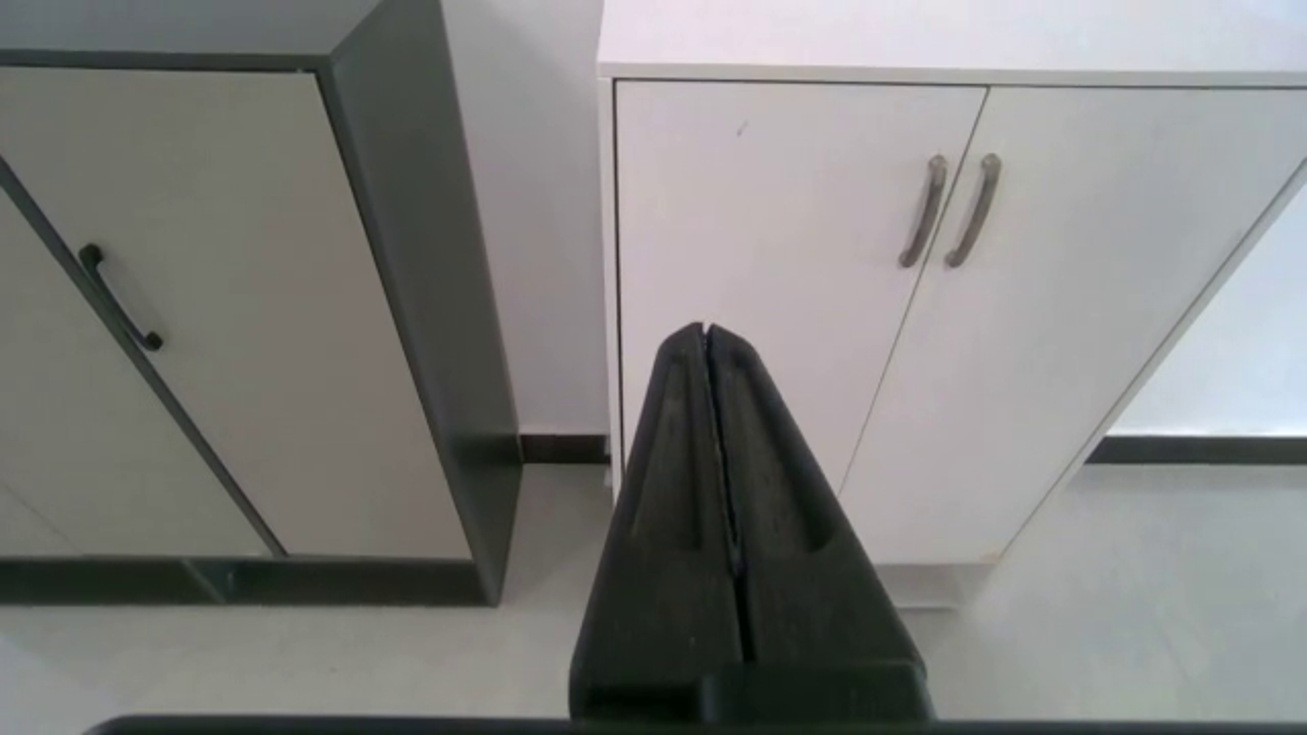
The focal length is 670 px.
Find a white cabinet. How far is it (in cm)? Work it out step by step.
Location: (899, 286)
Endpoints: (609, 282), (1220, 282)
Apparent size = 1220 - 609 = 611 px
Physical size ~ 47.9 cm
Distance = focal length * physical size / apparent size = 670 * 47.9 / 611 = 52.5 cm
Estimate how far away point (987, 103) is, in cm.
41.9
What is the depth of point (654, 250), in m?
0.494
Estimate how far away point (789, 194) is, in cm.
46.5
